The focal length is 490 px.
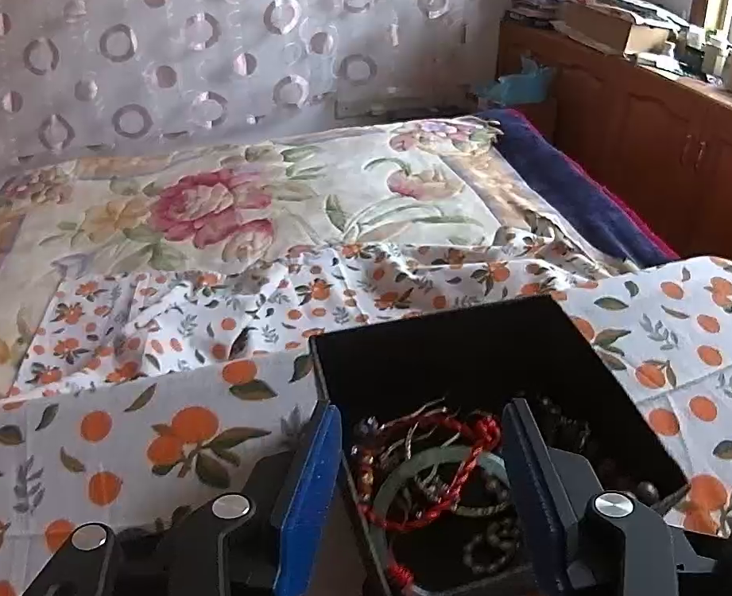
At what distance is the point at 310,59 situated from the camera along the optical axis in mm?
1795

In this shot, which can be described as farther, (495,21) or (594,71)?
(495,21)

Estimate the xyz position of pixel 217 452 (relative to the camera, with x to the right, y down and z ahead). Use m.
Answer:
(-0.079, 0.080, 0.238)

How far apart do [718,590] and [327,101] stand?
209.1cm

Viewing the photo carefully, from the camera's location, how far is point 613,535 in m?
0.07

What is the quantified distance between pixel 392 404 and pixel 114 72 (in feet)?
6.16

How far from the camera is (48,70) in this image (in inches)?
56.64

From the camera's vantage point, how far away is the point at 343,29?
5.734 feet

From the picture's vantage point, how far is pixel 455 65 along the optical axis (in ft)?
6.36

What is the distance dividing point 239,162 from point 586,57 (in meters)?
1.28

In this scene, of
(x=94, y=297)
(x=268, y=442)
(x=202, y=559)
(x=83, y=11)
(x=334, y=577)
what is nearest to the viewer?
(x=202, y=559)

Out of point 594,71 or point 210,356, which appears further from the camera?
point 594,71

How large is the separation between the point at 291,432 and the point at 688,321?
0.29 m

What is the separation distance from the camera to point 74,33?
1397mm

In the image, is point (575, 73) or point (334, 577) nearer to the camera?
point (334, 577)

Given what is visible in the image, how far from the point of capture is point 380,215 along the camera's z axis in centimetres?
93.5

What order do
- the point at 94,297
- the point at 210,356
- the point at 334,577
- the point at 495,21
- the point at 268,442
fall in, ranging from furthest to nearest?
the point at 495,21 > the point at 94,297 > the point at 210,356 > the point at 268,442 > the point at 334,577

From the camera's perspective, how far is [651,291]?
0.33 m

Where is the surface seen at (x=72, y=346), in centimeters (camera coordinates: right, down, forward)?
(-45.6, 7.5, 65.6)

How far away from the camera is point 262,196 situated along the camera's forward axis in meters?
1.00

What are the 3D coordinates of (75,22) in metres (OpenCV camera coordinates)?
(-1.119, -1.001, 1.374)

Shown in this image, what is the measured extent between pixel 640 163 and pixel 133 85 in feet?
6.13

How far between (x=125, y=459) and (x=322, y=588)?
0.12m
